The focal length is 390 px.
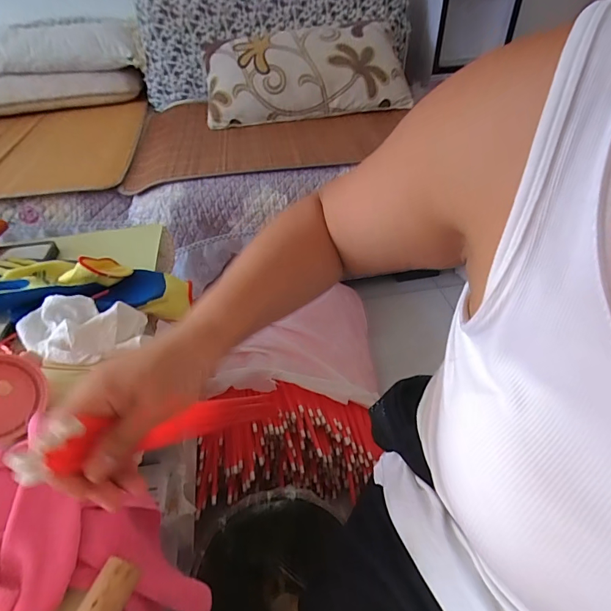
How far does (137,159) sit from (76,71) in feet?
1.95

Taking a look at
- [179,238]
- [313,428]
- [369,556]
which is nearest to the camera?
[369,556]

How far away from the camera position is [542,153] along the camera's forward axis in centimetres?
18.9

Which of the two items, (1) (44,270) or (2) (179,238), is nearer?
(1) (44,270)

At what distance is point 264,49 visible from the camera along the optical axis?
1.25 metres

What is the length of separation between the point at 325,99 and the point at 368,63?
0.20m

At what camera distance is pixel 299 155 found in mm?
1231

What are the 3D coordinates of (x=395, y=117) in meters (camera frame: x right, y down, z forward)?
(0.299, -0.628, 1.308)

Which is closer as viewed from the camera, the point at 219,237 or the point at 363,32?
the point at 219,237

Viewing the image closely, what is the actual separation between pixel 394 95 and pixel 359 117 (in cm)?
13.6

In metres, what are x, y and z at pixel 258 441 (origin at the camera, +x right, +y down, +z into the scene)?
(-0.088, 0.256, 0.735)

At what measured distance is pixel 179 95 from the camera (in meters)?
1.41

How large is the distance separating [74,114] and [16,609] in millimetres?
1666

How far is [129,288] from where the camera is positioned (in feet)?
1.77

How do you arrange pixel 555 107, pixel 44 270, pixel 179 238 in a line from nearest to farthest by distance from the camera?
pixel 555 107 → pixel 44 270 → pixel 179 238

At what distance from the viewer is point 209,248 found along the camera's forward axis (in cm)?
101.5

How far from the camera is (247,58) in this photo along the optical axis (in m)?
1.24

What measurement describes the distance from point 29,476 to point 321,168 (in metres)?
0.90

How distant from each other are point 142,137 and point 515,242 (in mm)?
1253

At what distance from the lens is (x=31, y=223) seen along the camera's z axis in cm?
98.8

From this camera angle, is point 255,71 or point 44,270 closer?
point 44,270

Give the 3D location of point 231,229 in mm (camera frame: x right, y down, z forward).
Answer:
(-187, -193, 993)

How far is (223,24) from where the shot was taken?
1.35m
